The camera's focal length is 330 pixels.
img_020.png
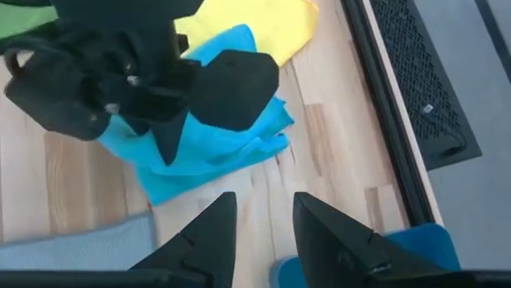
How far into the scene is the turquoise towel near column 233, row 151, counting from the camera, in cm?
approximately 36.9 cm
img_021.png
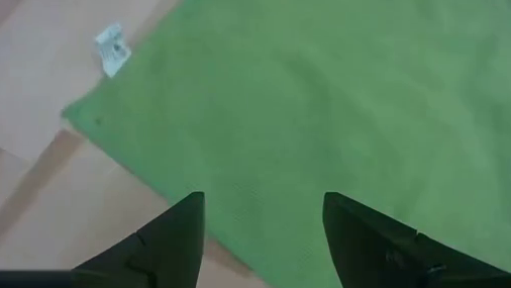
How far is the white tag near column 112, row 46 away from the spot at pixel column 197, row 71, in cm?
approximately 5.8 cm
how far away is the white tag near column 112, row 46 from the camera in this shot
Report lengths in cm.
approximately 20.9 cm
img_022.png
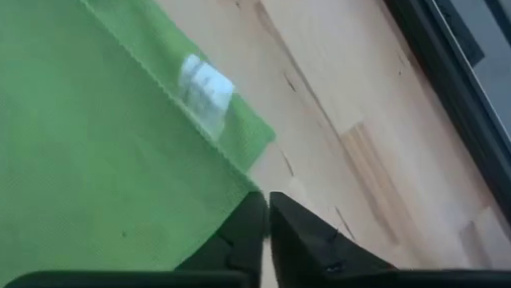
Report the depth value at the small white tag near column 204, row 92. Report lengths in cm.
approximately 21.2 cm
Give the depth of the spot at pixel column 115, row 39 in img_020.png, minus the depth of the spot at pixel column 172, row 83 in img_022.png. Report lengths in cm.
-3.6 cm
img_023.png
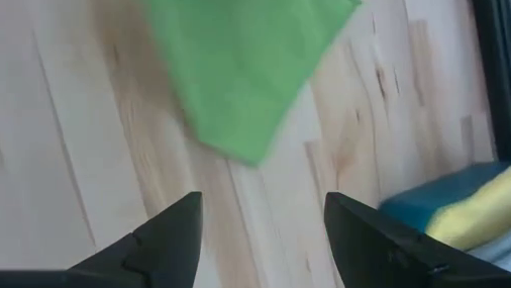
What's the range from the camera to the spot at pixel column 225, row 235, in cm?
approximately 28.8 cm
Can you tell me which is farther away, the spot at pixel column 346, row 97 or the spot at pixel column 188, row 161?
the spot at pixel column 346, row 97
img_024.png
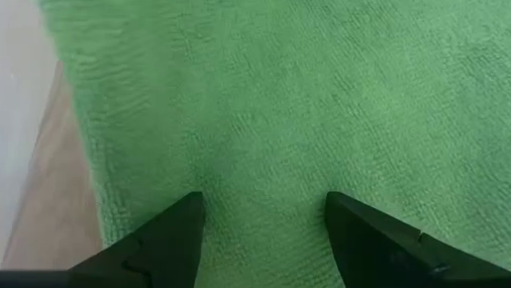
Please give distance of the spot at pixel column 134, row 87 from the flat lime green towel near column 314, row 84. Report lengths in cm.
approximately 6.4 cm
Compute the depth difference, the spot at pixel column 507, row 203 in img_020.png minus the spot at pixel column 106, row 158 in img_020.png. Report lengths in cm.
approximately 109.9 cm
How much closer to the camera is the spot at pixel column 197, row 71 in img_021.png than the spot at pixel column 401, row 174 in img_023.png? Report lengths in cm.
14.4 cm
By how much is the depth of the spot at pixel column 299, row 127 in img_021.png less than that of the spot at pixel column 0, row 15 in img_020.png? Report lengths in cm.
15.4 cm
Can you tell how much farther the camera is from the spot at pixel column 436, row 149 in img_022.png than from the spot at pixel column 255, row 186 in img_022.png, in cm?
approximately 5.2 cm
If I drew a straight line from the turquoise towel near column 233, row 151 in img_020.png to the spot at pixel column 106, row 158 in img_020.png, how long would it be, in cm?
approximately 14.0 cm
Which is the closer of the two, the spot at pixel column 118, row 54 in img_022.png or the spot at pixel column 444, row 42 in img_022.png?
the spot at pixel column 118, row 54 in img_022.png
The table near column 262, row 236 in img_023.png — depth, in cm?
approximately 30.1 cm
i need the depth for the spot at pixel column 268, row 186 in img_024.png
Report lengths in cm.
approximately 10.9 cm
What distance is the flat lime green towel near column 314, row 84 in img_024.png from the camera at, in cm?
approximately 11.7 cm
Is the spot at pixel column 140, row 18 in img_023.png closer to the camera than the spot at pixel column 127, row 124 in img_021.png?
no
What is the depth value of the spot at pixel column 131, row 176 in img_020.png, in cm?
approximately 35.3 cm
